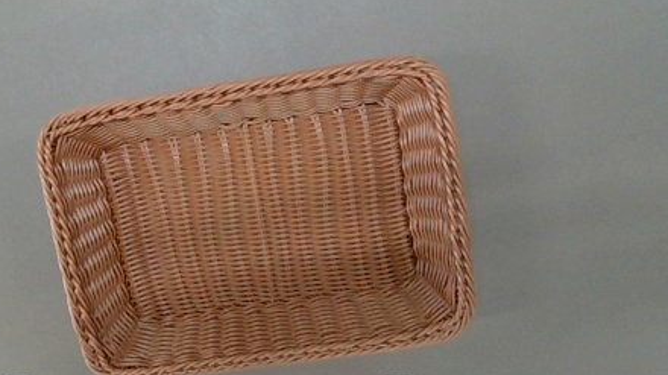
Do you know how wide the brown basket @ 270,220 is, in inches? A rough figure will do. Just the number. 9
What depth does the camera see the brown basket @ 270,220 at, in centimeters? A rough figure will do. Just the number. 55
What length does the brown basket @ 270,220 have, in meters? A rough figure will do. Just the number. 0.34
